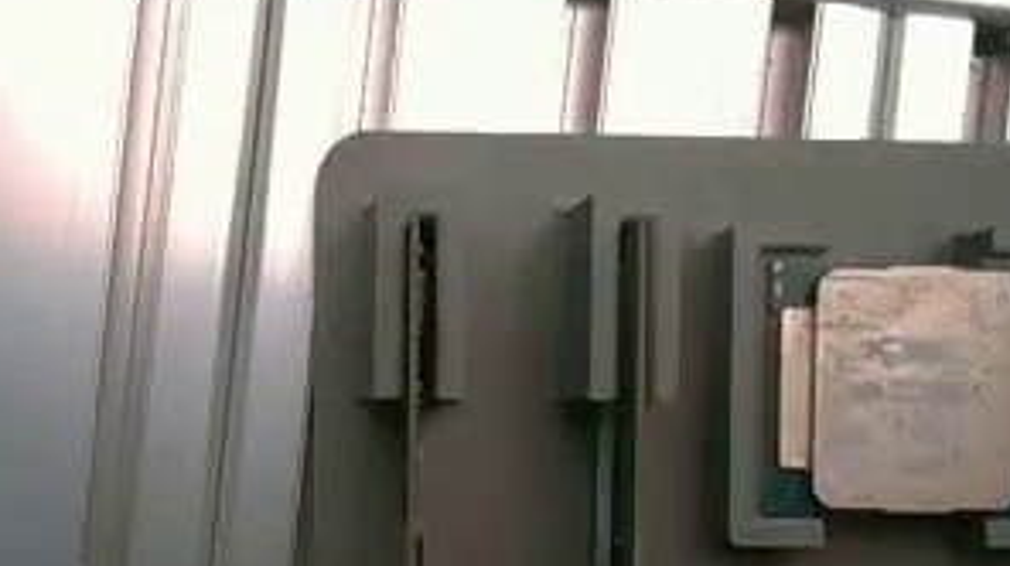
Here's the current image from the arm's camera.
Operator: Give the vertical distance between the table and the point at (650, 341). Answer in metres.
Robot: 0.032 meters.
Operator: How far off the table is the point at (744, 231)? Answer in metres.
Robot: 0.018 meters.
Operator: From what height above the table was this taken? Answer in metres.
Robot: 0.256 meters.
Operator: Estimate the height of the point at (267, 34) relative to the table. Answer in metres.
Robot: 0.000 meters.
